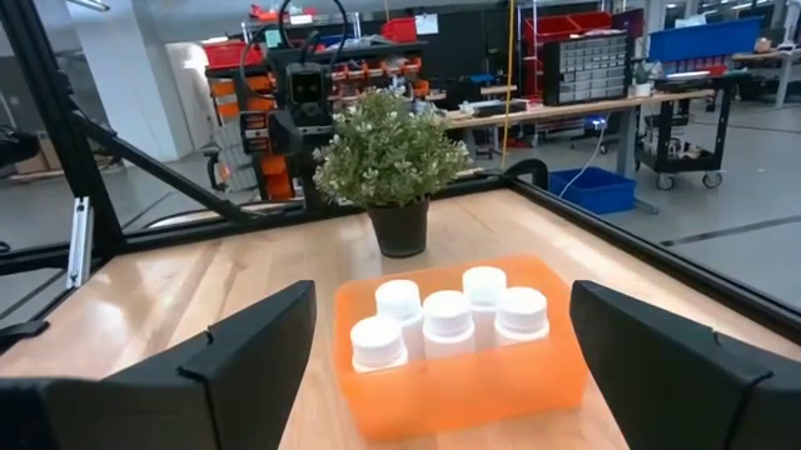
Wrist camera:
Measured against the claw, the white cap at (482,279) lies right.
Expressed in the hand's own frame, the displacement to the round cap at (398,306) is zero inches to the left, five inches down and seven inches forward.
To aim the arm at the orange basket at (463,391), jog it one inch to the right and six inches down.
The gripper's remaining advance to be level with the orange basket at (463,391) is five inches.
